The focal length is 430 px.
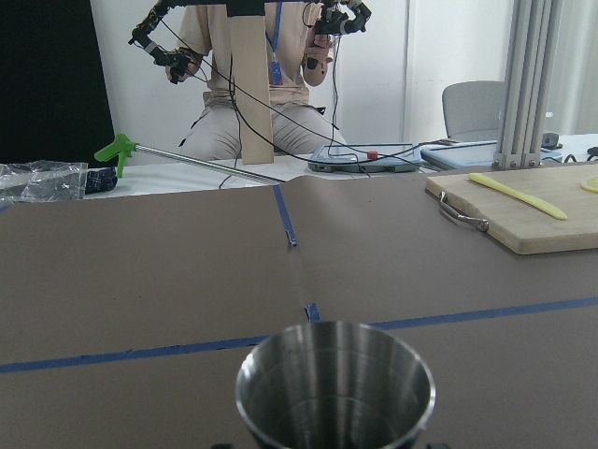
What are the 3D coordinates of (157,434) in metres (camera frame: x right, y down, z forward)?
(-0.078, 0.115, 0.239)

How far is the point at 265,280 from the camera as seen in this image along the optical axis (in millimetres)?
399

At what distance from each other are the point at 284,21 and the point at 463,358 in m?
1.584

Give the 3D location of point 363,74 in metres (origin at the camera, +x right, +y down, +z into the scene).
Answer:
(0.375, -0.888, 2.532)

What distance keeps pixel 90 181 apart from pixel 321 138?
74.3cm

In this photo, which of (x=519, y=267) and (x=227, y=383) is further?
(x=519, y=267)

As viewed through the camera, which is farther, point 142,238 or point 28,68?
point 28,68

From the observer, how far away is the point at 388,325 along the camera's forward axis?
32.4cm

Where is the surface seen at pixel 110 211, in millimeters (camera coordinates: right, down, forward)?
(-262, -21, 603)

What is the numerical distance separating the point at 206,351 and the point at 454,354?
0.559 ft

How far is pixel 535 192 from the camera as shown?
545 mm

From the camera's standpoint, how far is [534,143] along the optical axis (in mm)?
685

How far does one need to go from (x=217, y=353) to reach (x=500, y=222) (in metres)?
0.323

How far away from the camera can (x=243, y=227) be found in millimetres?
524

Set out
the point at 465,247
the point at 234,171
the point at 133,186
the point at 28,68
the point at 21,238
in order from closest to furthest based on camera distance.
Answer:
the point at 465,247
the point at 21,238
the point at 234,171
the point at 133,186
the point at 28,68

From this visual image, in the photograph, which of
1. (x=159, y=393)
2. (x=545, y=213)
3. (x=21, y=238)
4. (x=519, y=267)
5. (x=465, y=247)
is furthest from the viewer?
(x=21, y=238)

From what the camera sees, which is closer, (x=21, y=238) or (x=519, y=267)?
(x=519, y=267)

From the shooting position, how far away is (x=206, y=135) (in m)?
1.455

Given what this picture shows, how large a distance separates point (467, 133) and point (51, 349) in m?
2.271

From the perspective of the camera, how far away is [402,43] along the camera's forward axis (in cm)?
250.1

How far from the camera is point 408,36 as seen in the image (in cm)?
248.5

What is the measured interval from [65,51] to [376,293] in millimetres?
2344

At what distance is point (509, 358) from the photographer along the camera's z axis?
284 millimetres
